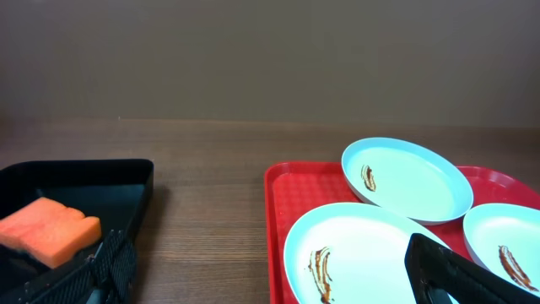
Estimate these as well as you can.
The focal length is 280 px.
end effector to the plate at <402, 177> axial: 29.0 centimetres
the plate at <402, 177> L/R of the jaws: right
the tray at <305, 184> forward offset from fingertips along the gripper's axis: 26.9 centimetres
left or right from the fingertips to the tray at <305, 184>: right
